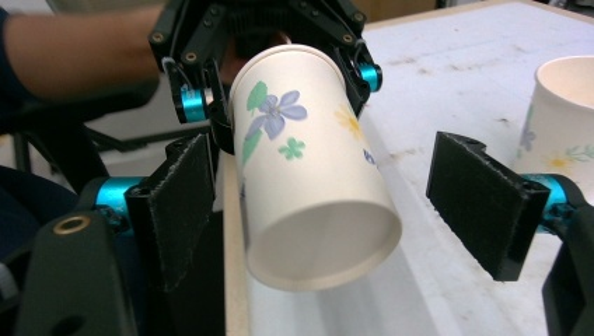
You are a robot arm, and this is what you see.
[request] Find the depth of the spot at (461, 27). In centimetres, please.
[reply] approximately 47.3 cm
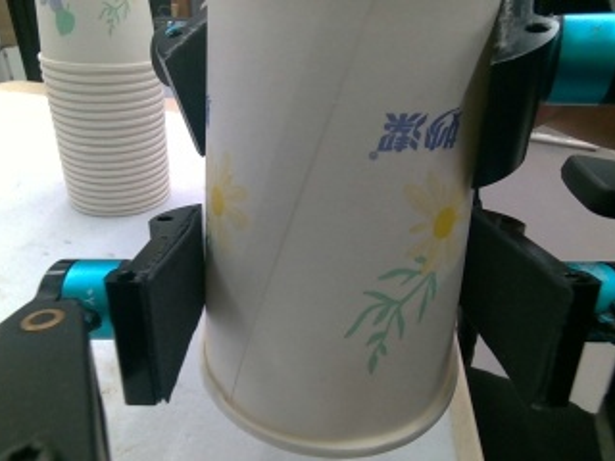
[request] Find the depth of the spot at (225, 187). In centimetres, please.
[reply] approximately 7.9 cm
